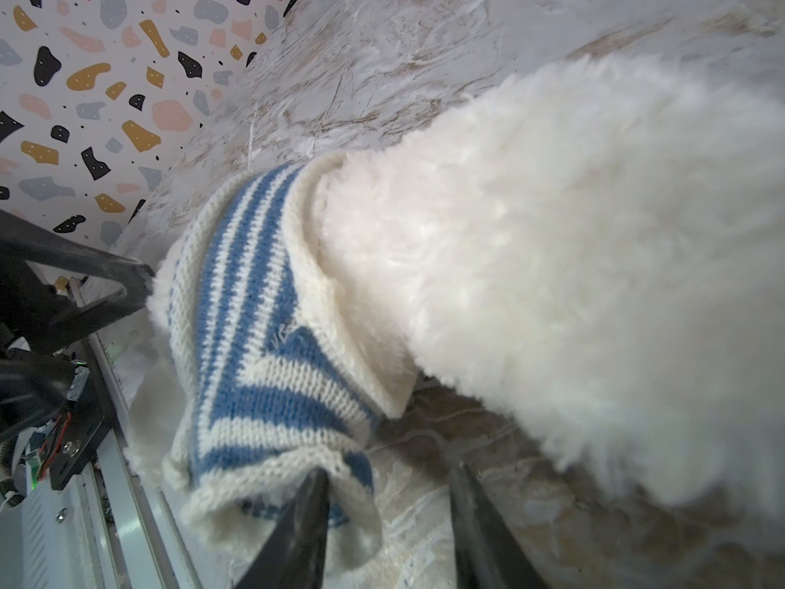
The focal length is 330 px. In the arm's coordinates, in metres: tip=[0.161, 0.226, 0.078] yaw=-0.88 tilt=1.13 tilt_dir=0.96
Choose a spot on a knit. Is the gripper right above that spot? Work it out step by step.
Knit: at (280, 415)
Going straight down, the gripper lands at: (385, 479)
Offset right in the picture ≈ -0.018 m
Offset up in the picture ≈ 0.014 m
Picture right, in the arm's axes = (cos(yaw), sin(yaw)) = (cos(-0.88), sin(-0.88)) = (0.637, -0.771)
Picture up, in the arm's axes = (-sin(yaw), cos(yaw)) = (0.771, 0.637)
Move = offset right · picture right + offset up · picture up = -0.018 · (0.637, -0.771) + 0.014 · (0.771, 0.637) = (-0.001, 0.023) m
Goal = tip + move = (0.161, 0.226) + (-0.001, 0.023) = (0.160, 0.249) m
Distance to move = √((-0.001)² + 0.023²) = 0.023 m
Lined up (within 0.02 m)? 0.023 ≥ 0.02, so no
